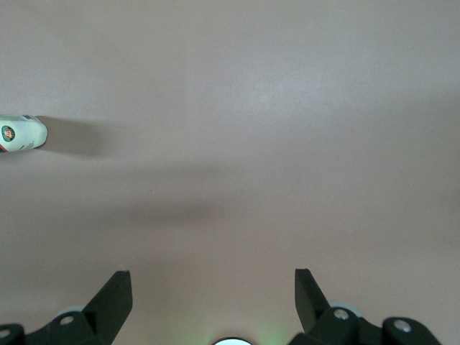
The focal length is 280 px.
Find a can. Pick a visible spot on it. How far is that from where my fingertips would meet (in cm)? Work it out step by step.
Where the fingertips would meet: at (213, 274), depth ~ 16.4 cm
Can: at (23, 134), depth ~ 53.0 cm
Forward = object depth - fingertip depth = 53.0 - 16.4 = 36.6 cm
Right of the fingertips ~ -39.1 cm
Down from the fingertips ~ -13.6 cm
Total distance = sqrt(forward**2 + right**2 + down**2) = sqrt(36.6**2 + (-39.1)**2 + (-13.6)**2) = 55.3 cm
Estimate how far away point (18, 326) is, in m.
0.098
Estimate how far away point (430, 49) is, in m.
0.568
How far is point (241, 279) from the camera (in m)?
0.671
